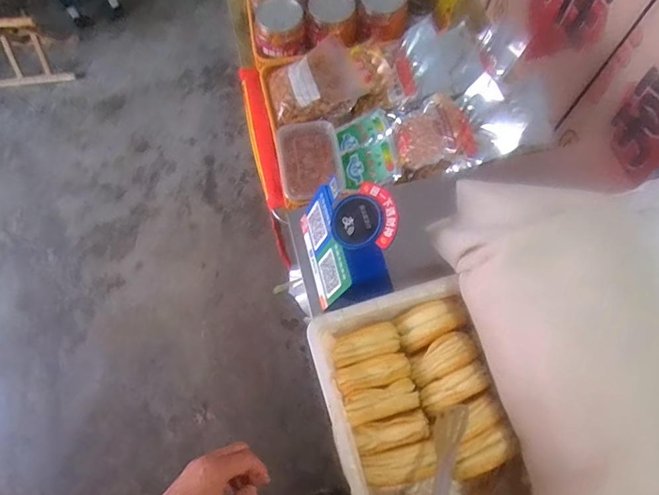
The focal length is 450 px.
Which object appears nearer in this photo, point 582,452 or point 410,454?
point 582,452

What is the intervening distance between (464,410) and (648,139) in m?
0.747

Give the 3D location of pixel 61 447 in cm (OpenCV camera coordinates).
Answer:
(-86.2, 64.1, 143.0)

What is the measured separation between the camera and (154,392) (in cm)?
147.6

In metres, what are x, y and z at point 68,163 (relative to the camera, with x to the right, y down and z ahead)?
(-1.025, -0.331, 1.748)

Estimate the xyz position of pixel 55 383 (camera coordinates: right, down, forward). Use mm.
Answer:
(-914, 453, 1483)

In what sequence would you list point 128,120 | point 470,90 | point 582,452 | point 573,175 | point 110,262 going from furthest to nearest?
point 128,120
point 110,262
point 573,175
point 470,90
point 582,452

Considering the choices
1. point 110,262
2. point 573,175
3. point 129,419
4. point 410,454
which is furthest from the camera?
point 110,262

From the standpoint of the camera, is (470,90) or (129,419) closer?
(470,90)

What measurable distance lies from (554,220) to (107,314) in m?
1.500

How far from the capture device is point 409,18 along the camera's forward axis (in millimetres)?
992

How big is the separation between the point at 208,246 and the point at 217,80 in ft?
2.454

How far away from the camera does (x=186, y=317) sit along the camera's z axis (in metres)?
1.539

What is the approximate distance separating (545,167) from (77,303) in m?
1.577

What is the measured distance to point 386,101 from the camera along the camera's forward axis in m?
0.931

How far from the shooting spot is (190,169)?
5.777 feet

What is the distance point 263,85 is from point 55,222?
1210mm

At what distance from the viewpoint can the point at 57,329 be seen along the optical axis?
1.531 meters

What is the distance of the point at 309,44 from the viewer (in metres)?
0.968

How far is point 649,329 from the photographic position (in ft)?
1.446

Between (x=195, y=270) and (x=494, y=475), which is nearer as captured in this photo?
(x=494, y=475)

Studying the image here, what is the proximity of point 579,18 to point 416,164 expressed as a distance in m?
0.632

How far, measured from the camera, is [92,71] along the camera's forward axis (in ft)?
6.350
